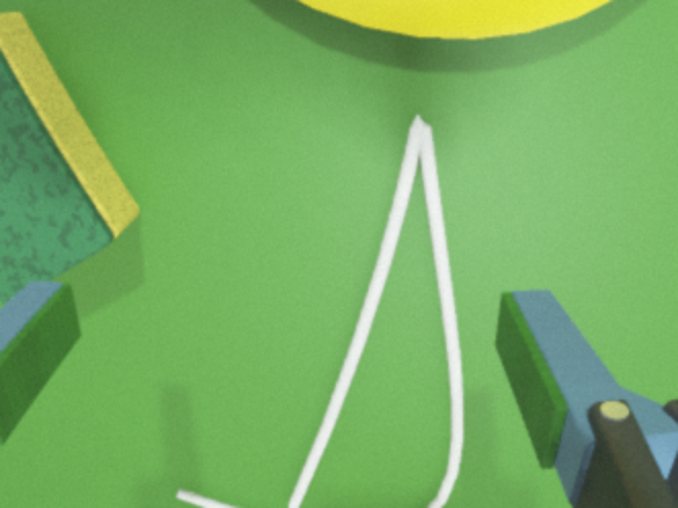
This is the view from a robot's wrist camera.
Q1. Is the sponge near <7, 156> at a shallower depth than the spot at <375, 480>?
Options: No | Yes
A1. Yes

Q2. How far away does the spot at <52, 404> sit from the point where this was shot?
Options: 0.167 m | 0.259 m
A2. 0.259 m

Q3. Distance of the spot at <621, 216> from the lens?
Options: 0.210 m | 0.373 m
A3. 0.210 m

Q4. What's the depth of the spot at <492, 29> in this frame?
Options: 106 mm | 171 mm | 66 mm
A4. 171 mm

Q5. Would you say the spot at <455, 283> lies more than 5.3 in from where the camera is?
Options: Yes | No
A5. Yes

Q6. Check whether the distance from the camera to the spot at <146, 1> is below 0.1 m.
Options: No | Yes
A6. No

